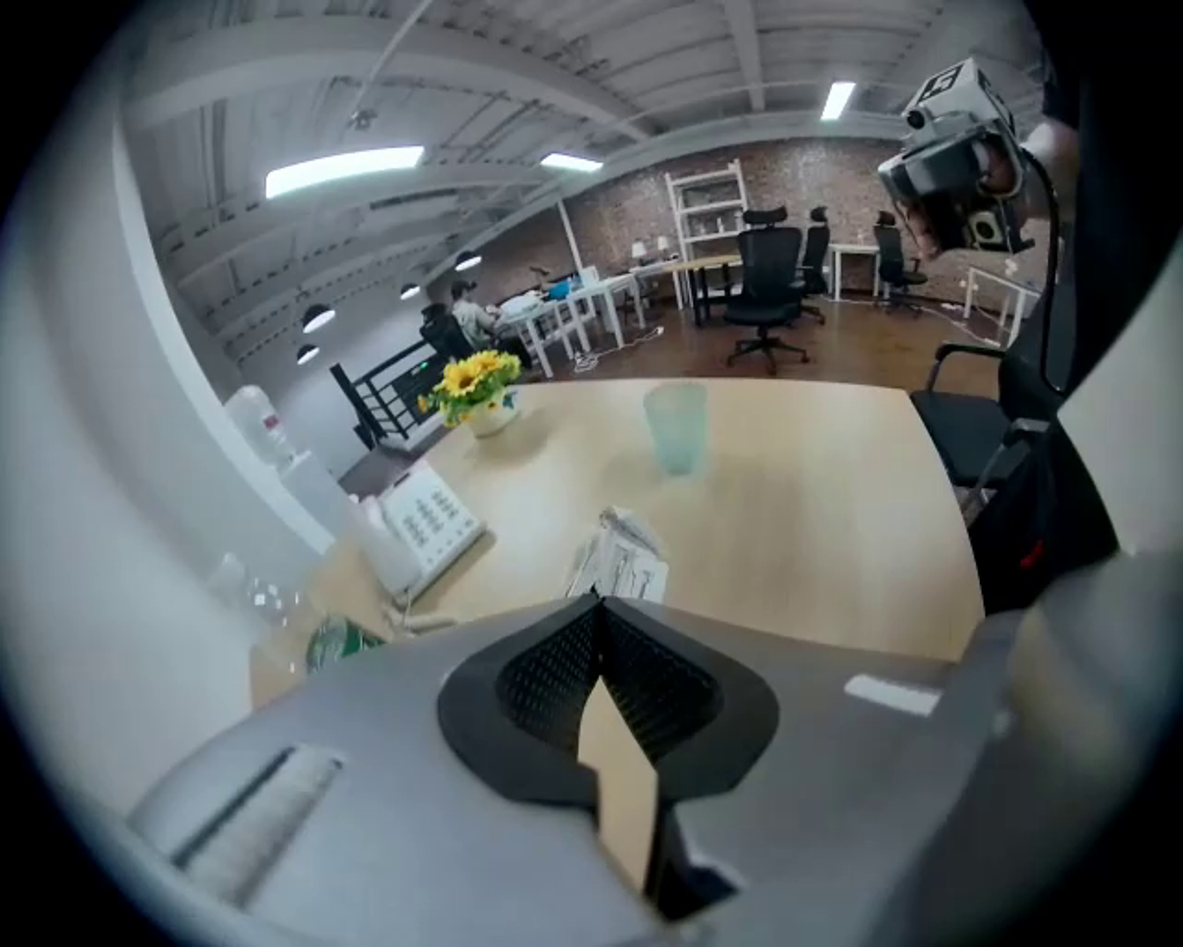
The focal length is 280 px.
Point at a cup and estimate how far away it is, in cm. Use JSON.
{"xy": [675, 409], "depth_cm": 33.4}
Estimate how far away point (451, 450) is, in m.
0.64
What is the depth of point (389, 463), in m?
3.17
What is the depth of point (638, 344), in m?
3.10
